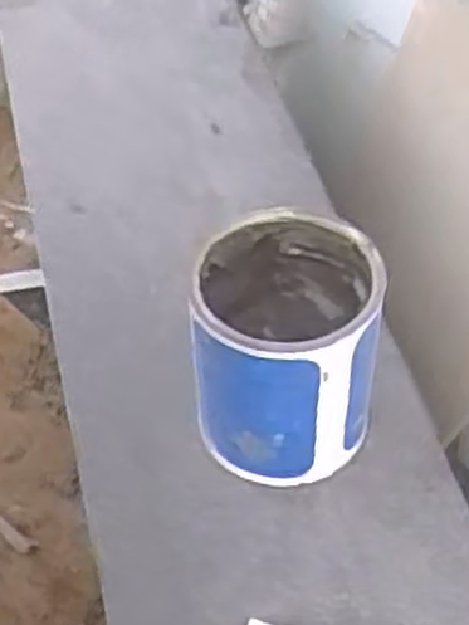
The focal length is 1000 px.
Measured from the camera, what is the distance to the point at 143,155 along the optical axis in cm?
78.8

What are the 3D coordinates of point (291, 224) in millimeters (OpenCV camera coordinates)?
(31, -47, 558)

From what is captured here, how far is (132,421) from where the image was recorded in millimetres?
602

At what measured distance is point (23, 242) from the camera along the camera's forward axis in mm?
954

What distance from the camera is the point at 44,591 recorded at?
688mm

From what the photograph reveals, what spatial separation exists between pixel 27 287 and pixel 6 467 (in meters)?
0.143

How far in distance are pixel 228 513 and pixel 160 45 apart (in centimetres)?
48.9

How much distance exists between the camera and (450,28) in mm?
937

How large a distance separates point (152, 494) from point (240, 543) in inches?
2.32

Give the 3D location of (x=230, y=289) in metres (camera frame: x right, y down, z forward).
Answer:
(-0.002, -0.012, 0.563)

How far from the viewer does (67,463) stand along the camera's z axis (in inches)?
29.38

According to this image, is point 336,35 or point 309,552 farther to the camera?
point 336,35

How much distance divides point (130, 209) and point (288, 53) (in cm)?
56.7

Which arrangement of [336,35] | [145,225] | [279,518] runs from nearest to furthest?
[279,518], [145,225], [336,35]

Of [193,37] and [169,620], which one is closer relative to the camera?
[169,620]

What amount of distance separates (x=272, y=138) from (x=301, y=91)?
0.439m

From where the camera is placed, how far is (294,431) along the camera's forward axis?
0.530 meters

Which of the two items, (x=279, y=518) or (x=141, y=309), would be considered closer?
(x=279, y=518)

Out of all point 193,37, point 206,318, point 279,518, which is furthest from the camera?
point 193,37

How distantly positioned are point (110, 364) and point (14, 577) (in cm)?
18.9

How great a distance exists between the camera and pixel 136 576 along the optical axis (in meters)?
0.537

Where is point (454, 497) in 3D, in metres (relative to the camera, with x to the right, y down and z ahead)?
(0.127, 0.106, 0.569)

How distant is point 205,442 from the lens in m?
0.575
